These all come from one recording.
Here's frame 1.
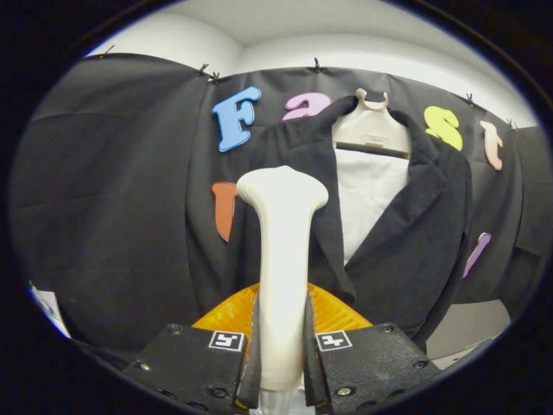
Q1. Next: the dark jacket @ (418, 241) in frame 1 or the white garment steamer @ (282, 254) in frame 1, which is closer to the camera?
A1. white garment steamer

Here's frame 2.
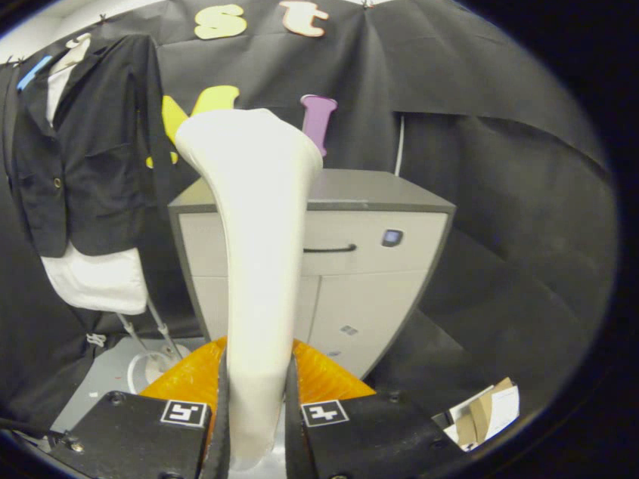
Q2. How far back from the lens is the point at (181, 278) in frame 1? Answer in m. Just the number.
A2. 0.796

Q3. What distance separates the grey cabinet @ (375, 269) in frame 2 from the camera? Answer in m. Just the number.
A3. 0.486

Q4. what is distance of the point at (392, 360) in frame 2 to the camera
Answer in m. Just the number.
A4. 1.019

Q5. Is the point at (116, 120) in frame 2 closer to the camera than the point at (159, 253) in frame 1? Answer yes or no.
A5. Yes

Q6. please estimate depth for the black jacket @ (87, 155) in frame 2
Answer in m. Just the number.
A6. 0.276

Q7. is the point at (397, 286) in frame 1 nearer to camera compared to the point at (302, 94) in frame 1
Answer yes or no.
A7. Yes

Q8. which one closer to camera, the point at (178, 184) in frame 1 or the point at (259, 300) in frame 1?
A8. point at (259, 300) in frame 1

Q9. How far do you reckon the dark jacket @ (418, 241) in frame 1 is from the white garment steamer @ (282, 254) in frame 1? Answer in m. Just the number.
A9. 0.212

